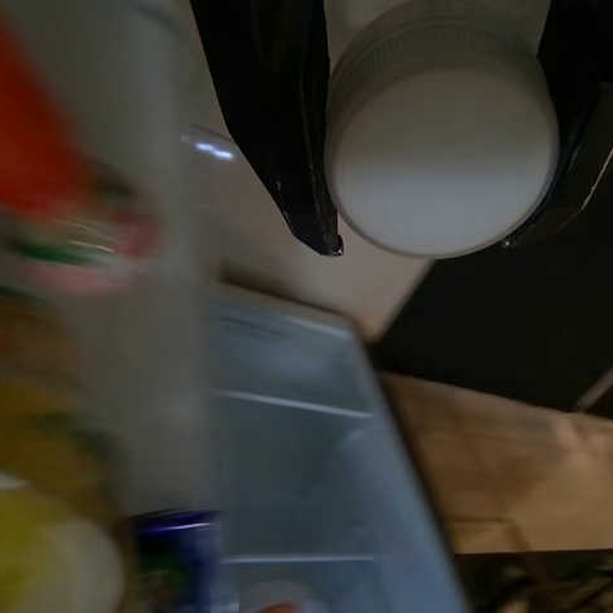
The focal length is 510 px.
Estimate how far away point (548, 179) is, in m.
0.075
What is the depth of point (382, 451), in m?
0.901
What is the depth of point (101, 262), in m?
0.169
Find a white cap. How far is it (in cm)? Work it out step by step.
Pixel: (443, 153)
Opposite edges: (327, 129), (557, 129)
Apparent size = 557 - 327 = 230 px
Real size ≈ 3.2 cm
Depth = focal length * real size / apparent size = 510 * 3.2 / 230 = 7.1 cm
